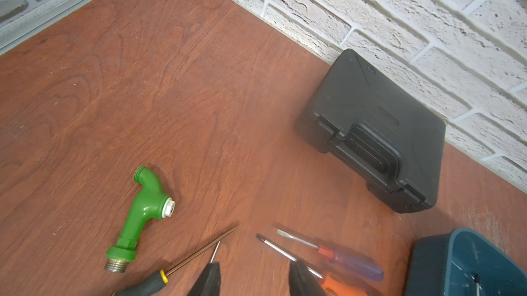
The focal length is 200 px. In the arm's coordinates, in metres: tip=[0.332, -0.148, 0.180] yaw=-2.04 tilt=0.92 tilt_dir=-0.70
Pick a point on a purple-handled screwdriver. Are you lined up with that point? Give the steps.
Purple-handled screwdriver: at (355, 264)
Spot straight below the gripper: (216, 254)
Error right in the picture ~ 0.201 m
Error up in the picture ~ -0.014 m
Picture right, in the arm's axes = (cos(yaw), sin(yaw)) = (cos(-2.04), sin(-2.04)) = (-0.452, -0.892)
Picture up, in the arm's axes = (-sin(yaw), cos(yaw)) = (0.892, -0.452)
Move = error right * picture right + error up * picture up = 0.201 * (-0.452, -0.892) + (-0.014) * (0.892, -0.452) = (-0.103, -0.173) m
New position = tip + move = (0.332, -0.148) + (-0.103, -0.173) = (0.229, -0.321) m
Length of the move = sqrt((-0.103)**2 + (-0.173)**2) = 0.201 m
Lined up (within 0.02 m)? 0.201 >= 0.02, so no
